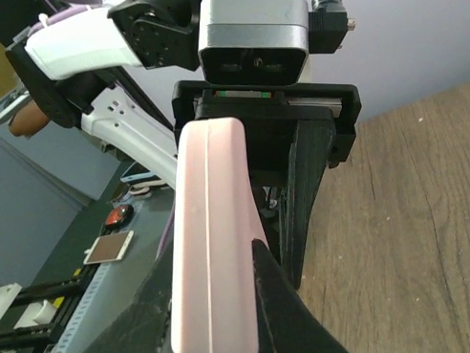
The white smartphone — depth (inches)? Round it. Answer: 34
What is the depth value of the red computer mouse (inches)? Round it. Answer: 36
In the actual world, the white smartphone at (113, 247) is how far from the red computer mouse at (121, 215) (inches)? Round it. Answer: 4
